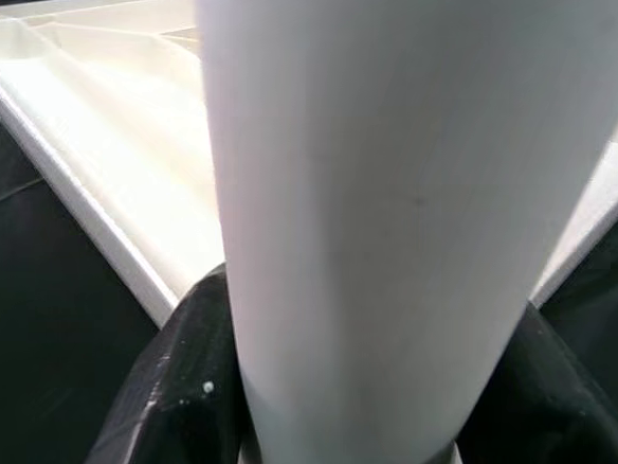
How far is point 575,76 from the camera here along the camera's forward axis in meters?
0.043

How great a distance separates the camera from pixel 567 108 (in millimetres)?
44

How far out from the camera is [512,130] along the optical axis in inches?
1.75

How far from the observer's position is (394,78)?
4.2 cm

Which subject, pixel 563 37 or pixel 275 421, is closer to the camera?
pixel 563 37

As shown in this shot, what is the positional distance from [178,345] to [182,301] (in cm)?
1.2

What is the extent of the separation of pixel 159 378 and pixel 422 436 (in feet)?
0.119

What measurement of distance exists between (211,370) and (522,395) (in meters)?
0.041

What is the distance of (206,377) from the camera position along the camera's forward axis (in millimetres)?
56

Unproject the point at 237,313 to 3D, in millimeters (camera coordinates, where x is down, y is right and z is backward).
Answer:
(11, -10, -59)

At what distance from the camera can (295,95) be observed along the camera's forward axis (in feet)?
0.150

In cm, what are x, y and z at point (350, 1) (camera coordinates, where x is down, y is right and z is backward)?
(-2.2, 0.4, -4.0)

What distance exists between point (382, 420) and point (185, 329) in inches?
1.18

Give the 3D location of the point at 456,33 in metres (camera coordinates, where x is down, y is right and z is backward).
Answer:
(-0.018, 0.014, -0.039)

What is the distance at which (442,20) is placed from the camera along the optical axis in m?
0.039

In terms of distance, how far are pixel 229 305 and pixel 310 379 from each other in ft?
0.063

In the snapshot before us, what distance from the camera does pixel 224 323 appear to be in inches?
2.50

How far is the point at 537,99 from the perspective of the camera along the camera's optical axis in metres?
0.043

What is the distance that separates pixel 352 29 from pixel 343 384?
1.59 inches
